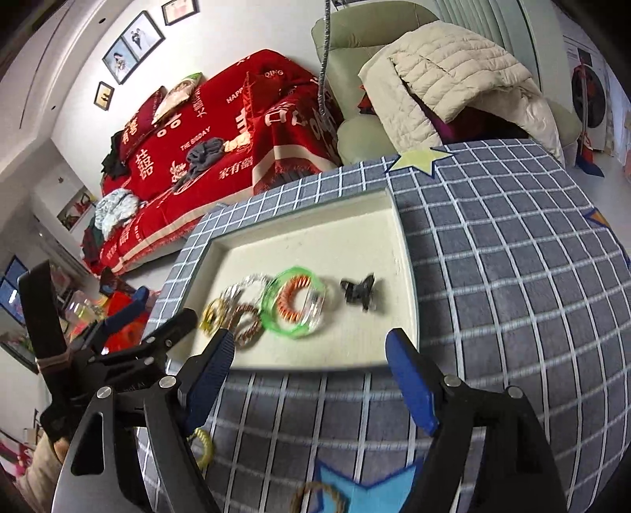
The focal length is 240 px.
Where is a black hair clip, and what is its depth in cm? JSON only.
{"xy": [355, 293], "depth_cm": 22.0}
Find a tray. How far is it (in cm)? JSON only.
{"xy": [351, 237], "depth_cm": 29.3}
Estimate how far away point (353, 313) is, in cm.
22.8
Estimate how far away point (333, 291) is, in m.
0.254
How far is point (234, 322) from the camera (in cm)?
26.7
